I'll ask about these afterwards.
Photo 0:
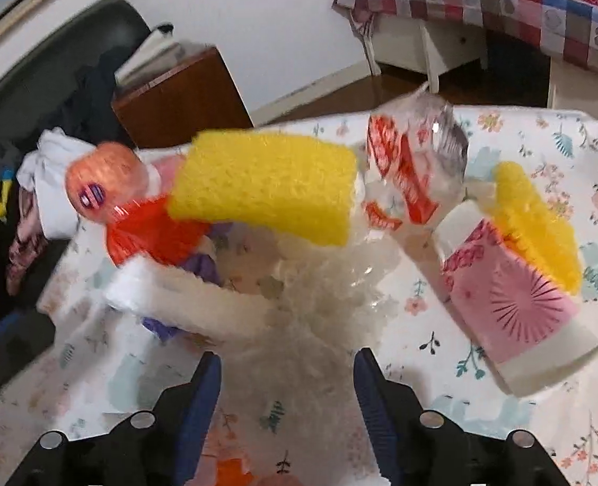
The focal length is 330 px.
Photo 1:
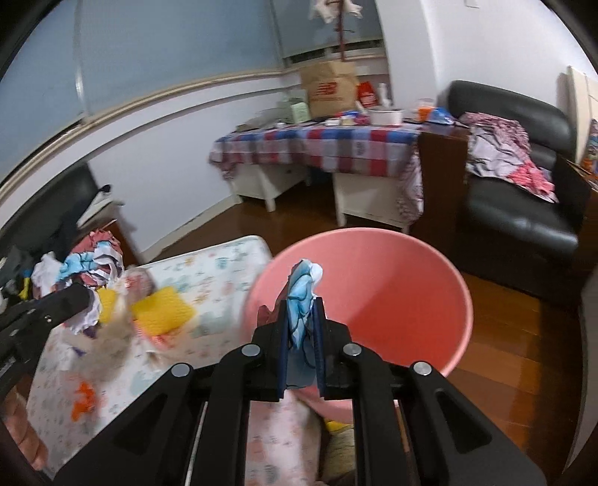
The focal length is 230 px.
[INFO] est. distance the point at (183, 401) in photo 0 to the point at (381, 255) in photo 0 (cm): 12.4
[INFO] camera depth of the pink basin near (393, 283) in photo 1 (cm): 30.6
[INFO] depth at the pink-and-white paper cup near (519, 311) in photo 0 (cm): 10.0
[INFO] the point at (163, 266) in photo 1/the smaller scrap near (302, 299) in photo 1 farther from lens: point at (163, 266) in photo 1
